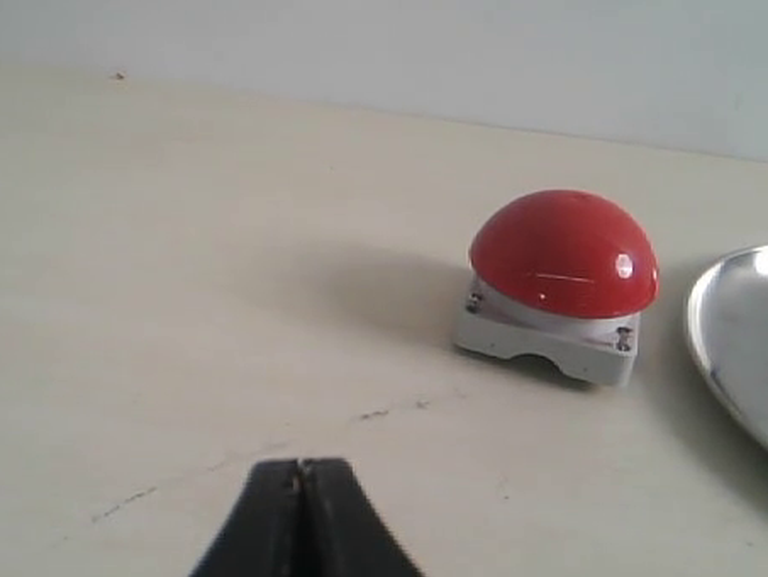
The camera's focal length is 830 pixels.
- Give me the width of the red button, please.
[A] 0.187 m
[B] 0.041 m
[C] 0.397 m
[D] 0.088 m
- D
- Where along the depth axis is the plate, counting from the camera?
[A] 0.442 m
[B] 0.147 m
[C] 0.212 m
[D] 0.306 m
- A
